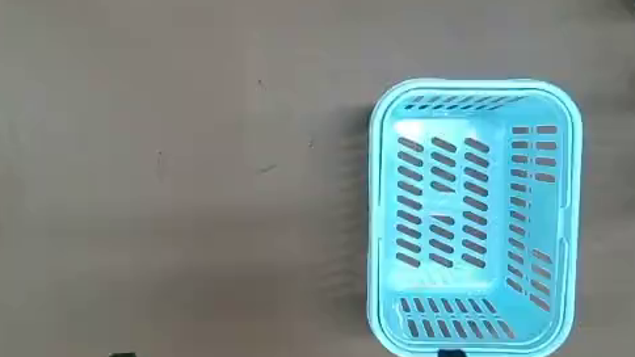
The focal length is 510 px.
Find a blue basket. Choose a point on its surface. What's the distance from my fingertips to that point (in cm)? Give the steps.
Where the fingertips would meet: at (292, 354), depth ~ 15.6 cm
Blue basket: at (472, 218), depth ~ 63.9 cm
Ahead = object depth - fingertip depth = 63.9 - 15.6 = 48.3 cm
Right of the fingertips ~ 20.0 cm
Down from the fingertips ~ -0.2 cm
Distance = sqrt(ahead**2 + right**2 + down**2) = sqrt(48.3**2 + 20.0**2 + (-0.2)**2) = 52.3 cm
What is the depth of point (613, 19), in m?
0.61
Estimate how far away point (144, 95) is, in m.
0.64
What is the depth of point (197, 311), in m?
0.66
